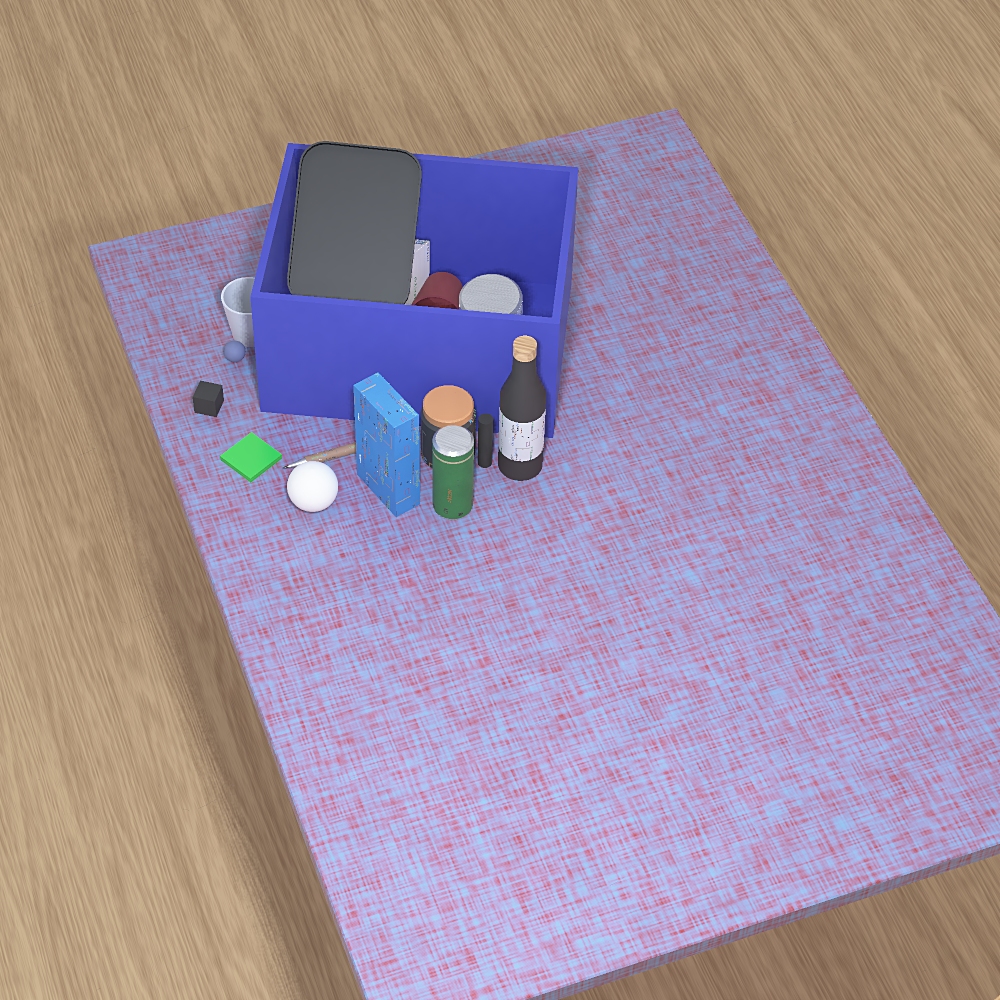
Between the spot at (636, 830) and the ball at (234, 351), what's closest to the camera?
The spot at (636, 830)
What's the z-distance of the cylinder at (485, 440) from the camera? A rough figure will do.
3.1 meters
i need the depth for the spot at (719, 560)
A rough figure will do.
3.0 meters
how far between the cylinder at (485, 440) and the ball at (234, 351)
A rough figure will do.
0.4 meters
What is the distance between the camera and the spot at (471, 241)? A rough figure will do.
3.3 meters
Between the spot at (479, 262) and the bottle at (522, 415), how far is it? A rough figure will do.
0.4 meters
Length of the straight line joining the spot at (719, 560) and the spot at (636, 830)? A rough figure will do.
0.4 meters
